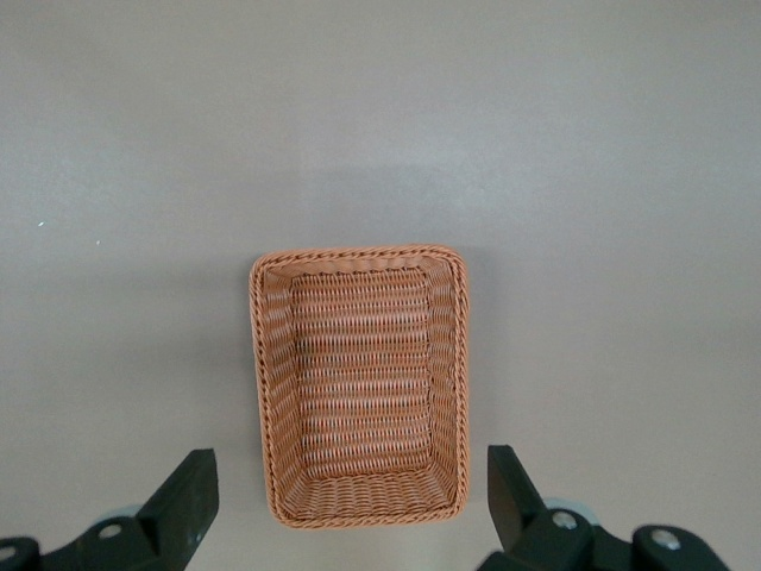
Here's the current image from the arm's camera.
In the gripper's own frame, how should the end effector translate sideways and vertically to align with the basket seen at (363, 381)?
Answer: 1.1 centimeters left / 10.8 centimeters down
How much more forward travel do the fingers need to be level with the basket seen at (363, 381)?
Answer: 41.4 centimeters
